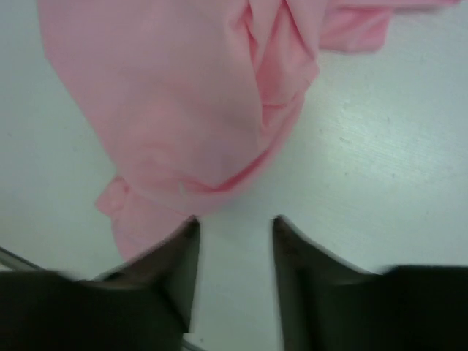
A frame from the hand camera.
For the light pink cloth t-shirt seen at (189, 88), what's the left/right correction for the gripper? Left by 4.2 cm
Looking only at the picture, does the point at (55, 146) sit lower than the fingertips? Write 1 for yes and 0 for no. 0
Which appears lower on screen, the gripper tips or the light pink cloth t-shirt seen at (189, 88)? The gripper tips
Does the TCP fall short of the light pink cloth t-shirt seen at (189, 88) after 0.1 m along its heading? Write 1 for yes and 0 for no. 1
